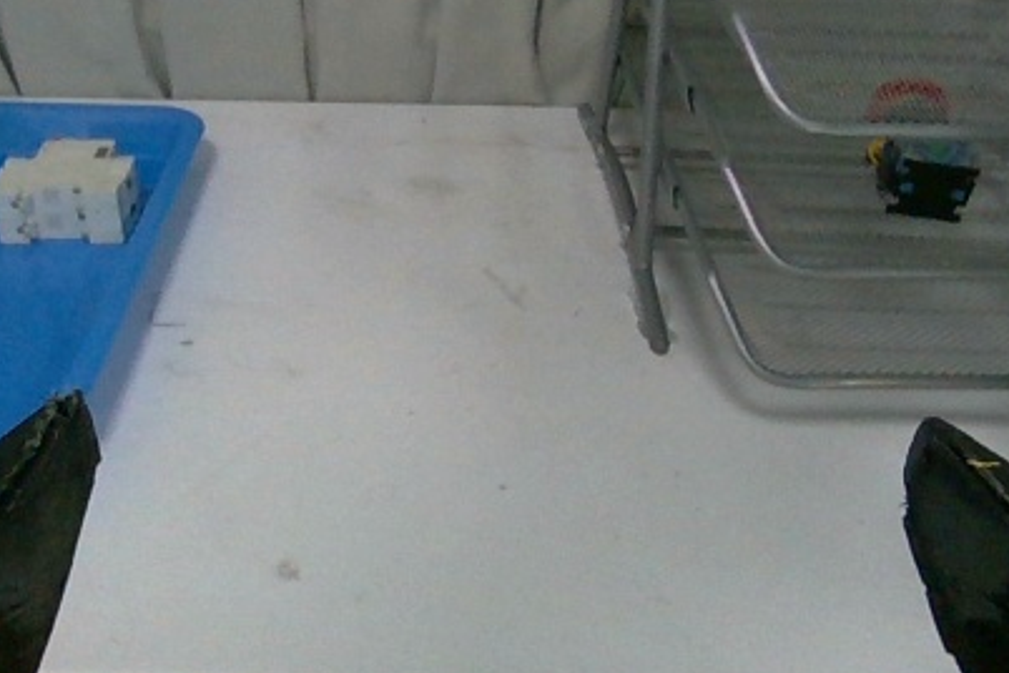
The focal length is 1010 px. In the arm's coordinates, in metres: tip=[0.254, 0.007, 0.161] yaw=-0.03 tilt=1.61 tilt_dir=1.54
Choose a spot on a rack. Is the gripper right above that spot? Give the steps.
Rack: pixel (656, 56)
Spot straight below the gripper: below the picture
Gap right in the picture ≈ 0.122 m
Gap up in the picture ≈ 0.380 m
Picture right, in the arm's axes = (cos(yaw), sin(yaw)) = (cos(-0.03), sin(-0.03)) = (1.000, -0.030)
Picture up, in the arm's axes = (-sin(yaw), cos(yaw)) = (0.030, 1.000)
Move = gap right × picture right + gap up × picture up = 0.122 × (1.000, -0.030) + 0.380 × (0.030, 1.000) = (0.133, 0.376) m
Target = tip + move = (0.254, 0.007) + (0.133, 0.376) = (0.387, 0.383) m
Distance to move = √(0.133² + 0.376²) = 0.399 m
Lined up (within 0.02 m)? 0.399 ≥ 0.02, so no
